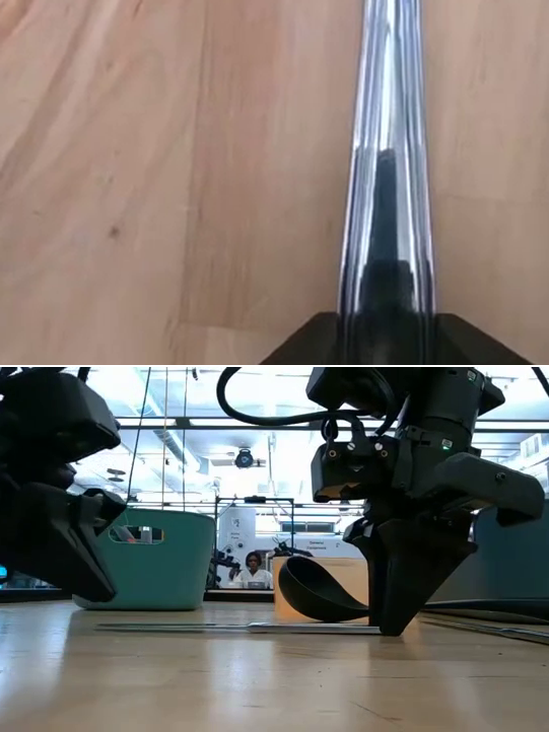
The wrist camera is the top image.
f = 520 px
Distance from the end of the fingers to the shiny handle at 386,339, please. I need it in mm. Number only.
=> 19
